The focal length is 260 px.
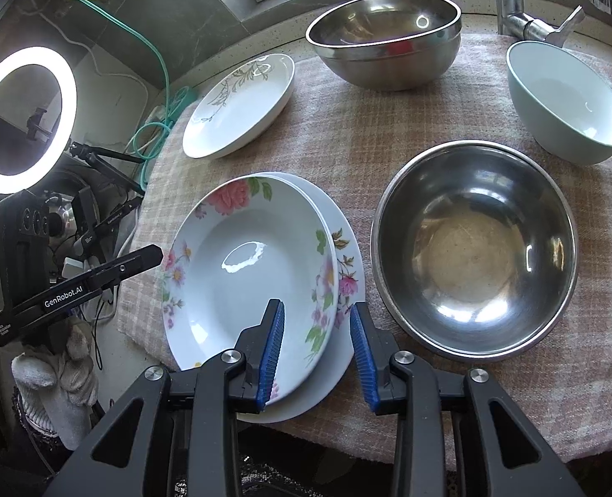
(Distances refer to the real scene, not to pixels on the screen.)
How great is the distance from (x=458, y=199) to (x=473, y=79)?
15.0 cm

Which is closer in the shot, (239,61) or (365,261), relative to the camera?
(365,261)

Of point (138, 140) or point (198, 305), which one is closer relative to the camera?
point (198, 305)

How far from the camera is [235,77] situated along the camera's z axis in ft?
1.042

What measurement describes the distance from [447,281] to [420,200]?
5.3 cm

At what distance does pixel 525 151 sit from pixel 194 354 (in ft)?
1.040

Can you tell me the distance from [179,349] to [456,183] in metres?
0.247

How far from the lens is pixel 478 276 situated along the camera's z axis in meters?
0.133

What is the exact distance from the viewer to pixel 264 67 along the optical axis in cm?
29.9

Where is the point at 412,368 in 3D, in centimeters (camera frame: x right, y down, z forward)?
(3.3, 3.8, 7.0)

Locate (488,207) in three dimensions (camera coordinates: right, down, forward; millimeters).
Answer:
(112, -25, 128)

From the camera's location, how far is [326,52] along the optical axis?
0.162 meters

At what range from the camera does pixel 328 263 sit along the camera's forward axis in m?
0.152

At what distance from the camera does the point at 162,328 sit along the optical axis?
0.276 meters

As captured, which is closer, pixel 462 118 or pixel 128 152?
pixel 462 118

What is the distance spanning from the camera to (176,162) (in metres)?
0.356

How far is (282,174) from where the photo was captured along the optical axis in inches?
7.79

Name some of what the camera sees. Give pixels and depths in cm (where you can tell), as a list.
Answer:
- white leaf-patterned plate [240,104]: 31.7 cm
- large steel bowl [384,33]: 18.3 cm
- ring light [22,118]
- pale green bowl [563,104]
- red-sided steel bowl [475,245]: 13.8 cm
- deep flowered plate [251,271]: 21.3 cm
